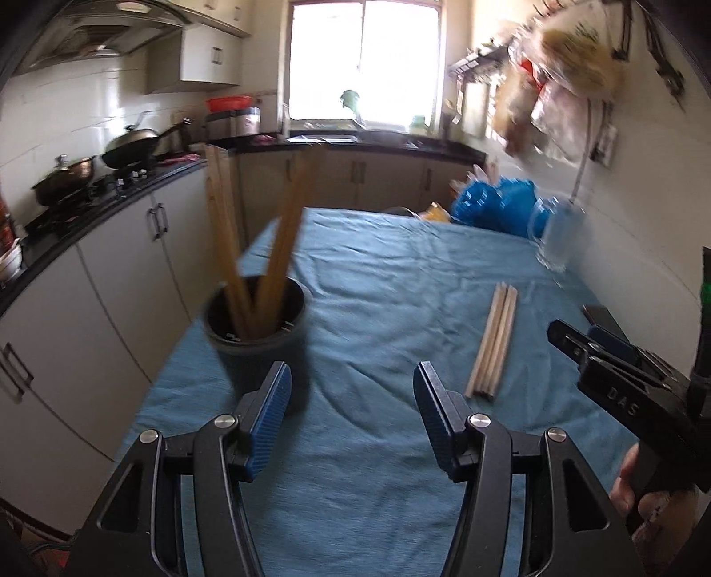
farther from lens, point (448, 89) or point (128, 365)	Point (448, 89).
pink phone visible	False.
